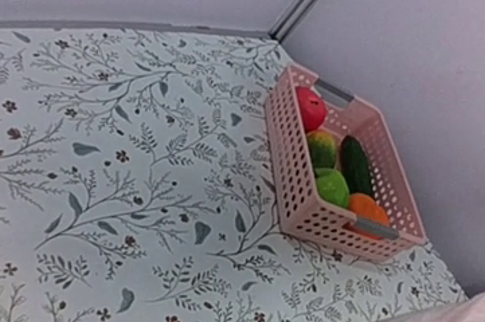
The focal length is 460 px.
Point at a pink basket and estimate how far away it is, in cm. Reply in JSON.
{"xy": [306, 218], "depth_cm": 56.0}
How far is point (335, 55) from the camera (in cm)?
93.3
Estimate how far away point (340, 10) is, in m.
0.904
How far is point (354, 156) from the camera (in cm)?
74.6
